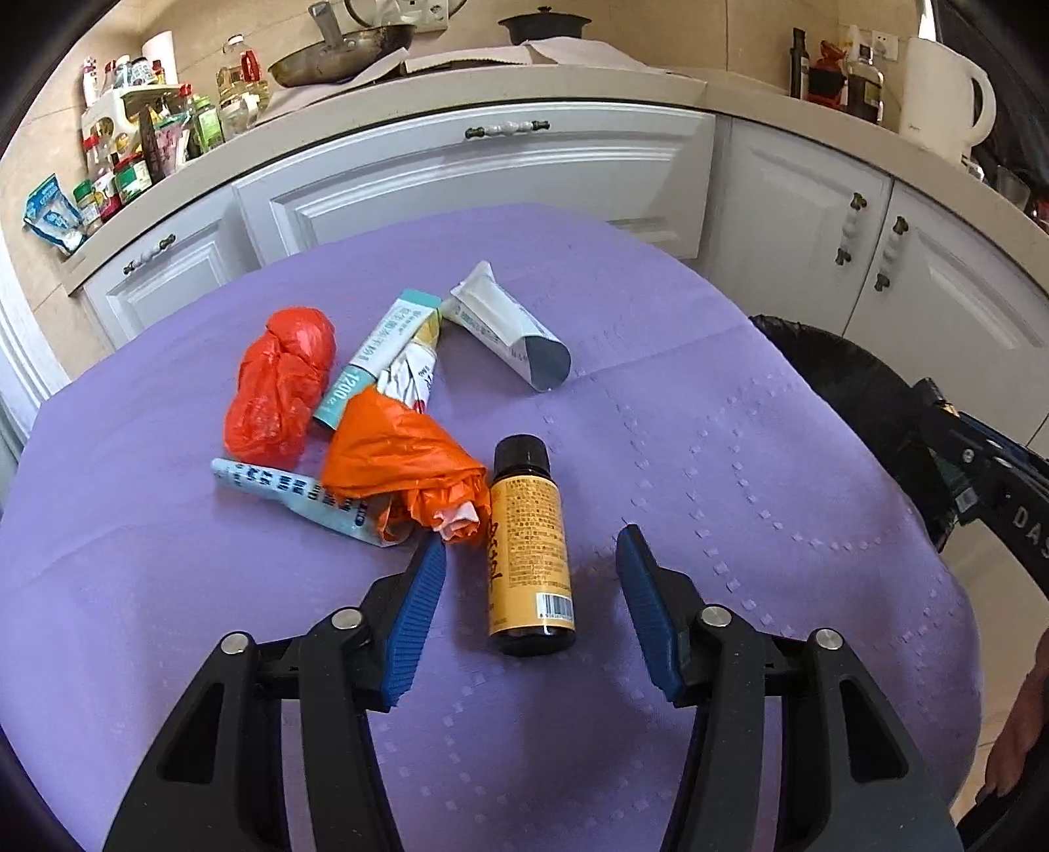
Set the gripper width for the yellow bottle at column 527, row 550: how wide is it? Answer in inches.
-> 0.9 inches
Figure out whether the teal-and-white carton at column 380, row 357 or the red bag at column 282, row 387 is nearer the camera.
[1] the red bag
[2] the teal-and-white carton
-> 1
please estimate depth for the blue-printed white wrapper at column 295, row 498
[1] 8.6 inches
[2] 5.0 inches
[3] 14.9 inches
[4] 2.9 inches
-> 2
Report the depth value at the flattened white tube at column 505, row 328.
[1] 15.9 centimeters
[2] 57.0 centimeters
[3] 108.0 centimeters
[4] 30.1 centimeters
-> 1
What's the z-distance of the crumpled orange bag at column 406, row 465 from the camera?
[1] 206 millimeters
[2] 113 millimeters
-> 2
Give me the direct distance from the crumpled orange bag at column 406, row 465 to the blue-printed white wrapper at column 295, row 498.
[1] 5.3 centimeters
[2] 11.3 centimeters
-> 1
